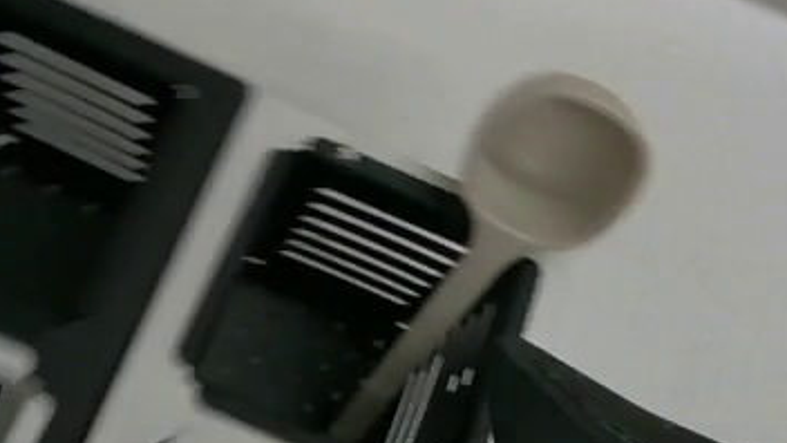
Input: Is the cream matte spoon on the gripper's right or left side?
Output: right
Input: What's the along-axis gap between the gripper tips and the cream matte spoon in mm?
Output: 88
